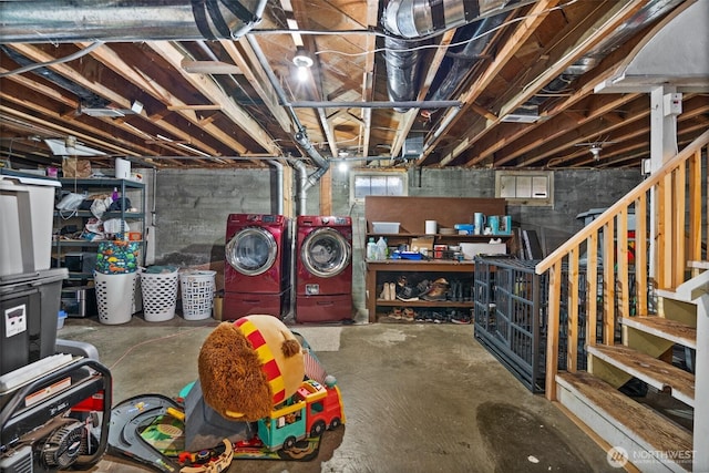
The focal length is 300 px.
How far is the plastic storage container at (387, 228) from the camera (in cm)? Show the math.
Opposite edges: (371, 227), (399, 228)
True size ≈ 42.1 cm
Size in pixels = √((399 − 371)² + (228 − 227)²) = 28 px
Distance = focal length × true size ÷ size in pixels = 300 × 42.1 ÷ 28 = 451.1 cm
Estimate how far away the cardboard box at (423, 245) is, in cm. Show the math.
Opposite edges: (410, 244), (433, 242)
True size ≈ 36.3 cm
Size in pixels = √((433 − 410)² + (244 − 242)²) = 23 px
Distance = focal length × true size ÷ size in pixels = 300 × 36.3 ÷ 23 = 473.5 cm
